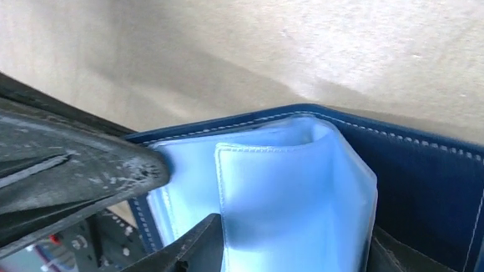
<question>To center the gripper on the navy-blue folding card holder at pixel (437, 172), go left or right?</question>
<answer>right</answer>
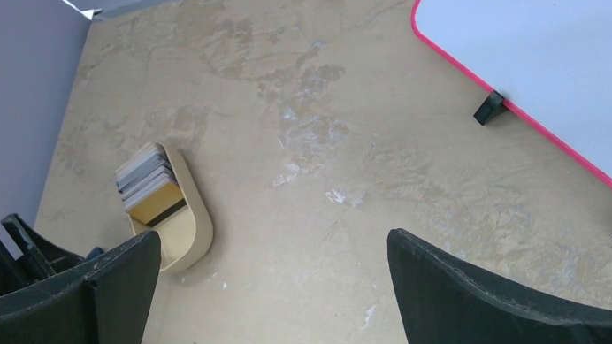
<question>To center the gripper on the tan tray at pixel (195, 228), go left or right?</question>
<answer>left</answer>
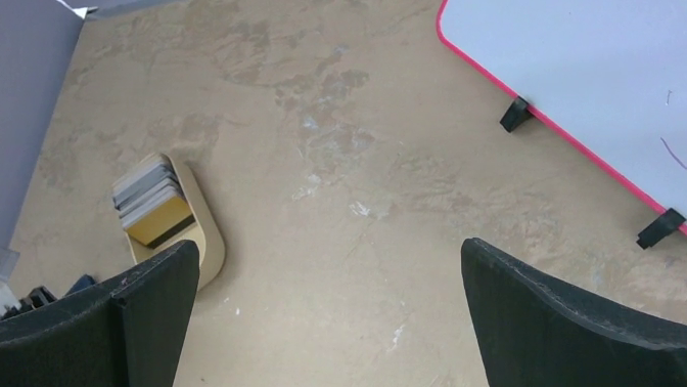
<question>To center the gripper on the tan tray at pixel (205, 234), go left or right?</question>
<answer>left</answer>
